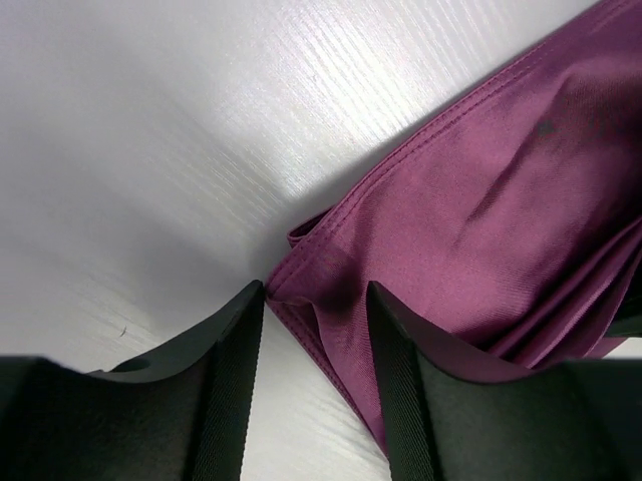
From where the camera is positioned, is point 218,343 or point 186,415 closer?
point 186,415

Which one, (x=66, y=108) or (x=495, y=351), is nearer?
(x=66, y=108)

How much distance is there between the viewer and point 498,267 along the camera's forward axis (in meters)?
0.18

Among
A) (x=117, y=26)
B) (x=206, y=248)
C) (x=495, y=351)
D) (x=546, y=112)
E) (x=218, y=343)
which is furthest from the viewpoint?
(x=495, y=351)

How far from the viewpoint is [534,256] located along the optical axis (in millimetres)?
189

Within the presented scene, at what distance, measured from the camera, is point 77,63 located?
4.35 inches

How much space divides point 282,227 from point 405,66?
7.4 cm

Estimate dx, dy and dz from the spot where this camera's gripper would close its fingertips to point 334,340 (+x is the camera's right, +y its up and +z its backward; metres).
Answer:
(0.009, -0.023, -0.016)

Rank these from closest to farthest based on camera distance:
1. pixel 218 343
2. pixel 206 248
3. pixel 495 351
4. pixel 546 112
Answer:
pixel 218 343
pixel 206 248
pixel 546 112
pixel 495 351

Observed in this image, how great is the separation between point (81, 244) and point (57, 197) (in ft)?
0.05

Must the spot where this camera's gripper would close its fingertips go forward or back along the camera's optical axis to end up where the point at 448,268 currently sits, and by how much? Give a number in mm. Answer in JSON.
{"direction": "forward", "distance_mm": 27}

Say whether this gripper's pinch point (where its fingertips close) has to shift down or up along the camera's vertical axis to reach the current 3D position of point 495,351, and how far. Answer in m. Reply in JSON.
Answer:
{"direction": "down", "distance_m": 0.034}

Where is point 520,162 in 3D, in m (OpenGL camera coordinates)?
(0.087, 0.035, -0.172)

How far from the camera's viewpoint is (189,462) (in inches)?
2.62

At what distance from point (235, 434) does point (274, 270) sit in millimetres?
66

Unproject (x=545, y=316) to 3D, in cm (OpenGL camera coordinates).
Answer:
(11.0, -3.6, -19.2)

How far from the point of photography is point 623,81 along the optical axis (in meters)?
0.17

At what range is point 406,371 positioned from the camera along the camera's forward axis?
0.08 metres

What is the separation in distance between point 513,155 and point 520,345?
0.09 meters

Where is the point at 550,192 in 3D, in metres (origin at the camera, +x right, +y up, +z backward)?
(0.107, 0.023, -0.183)

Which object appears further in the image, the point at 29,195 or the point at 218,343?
the point at 29,195

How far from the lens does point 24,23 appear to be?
0.10 metres

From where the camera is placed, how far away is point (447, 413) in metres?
0.05

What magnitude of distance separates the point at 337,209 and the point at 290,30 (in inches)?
2.44

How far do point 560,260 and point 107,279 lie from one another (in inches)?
7.83

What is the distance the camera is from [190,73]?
0.12m

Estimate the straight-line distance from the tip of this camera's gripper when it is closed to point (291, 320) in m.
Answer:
0.02
